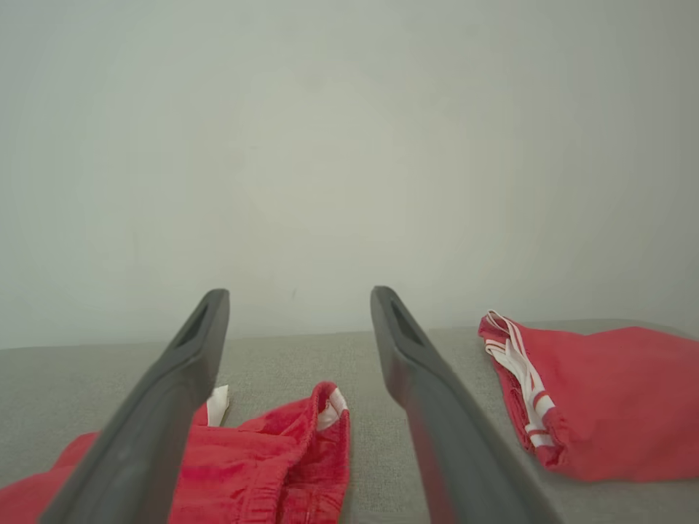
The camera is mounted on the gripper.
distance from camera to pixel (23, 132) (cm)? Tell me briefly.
Depth: 56.3 cm.
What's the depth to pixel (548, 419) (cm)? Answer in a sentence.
It's 22.7 cm away.
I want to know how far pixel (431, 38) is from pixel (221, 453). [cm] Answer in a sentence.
My estimate is 53.9 cm.
